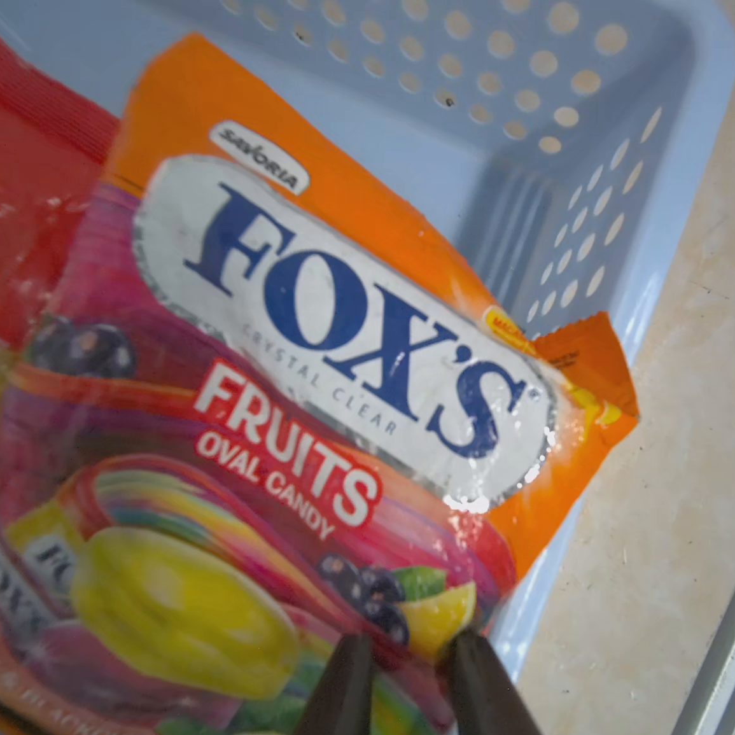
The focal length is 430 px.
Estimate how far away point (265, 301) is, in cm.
8.2
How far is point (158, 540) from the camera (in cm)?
8.4
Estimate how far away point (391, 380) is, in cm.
8.2
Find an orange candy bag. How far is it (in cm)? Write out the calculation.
Location: (294, 452)
Edges: (37, 331), (492, 611)
Size in the image = √((492 − 37)² + (611 − 331)²) = 534 px
Actual size ≈ 10.4 cm
Depth = focal length × actual size / size in the image = 430 × 10.4 / 534 = 8.4 cm
